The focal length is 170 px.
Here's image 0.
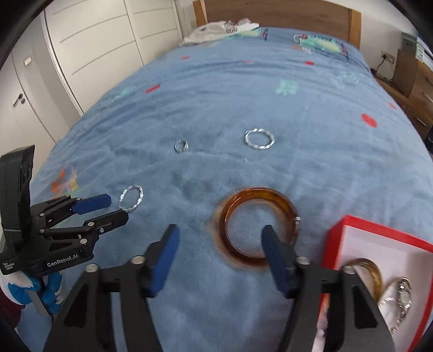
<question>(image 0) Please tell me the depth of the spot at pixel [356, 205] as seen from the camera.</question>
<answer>14.4 cm</answer>
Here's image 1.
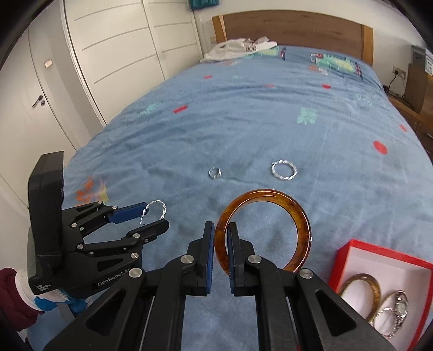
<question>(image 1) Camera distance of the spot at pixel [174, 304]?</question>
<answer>4.8 cm</answer>
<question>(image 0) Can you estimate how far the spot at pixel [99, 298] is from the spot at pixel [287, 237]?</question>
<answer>14.9 cm</answer>
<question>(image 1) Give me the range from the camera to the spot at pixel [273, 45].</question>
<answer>90.9 cm</answer>
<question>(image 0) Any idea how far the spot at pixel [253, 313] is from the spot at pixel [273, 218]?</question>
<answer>9.1 cm</answer>
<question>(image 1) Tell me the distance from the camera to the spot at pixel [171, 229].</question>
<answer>21.9 cm</answer>
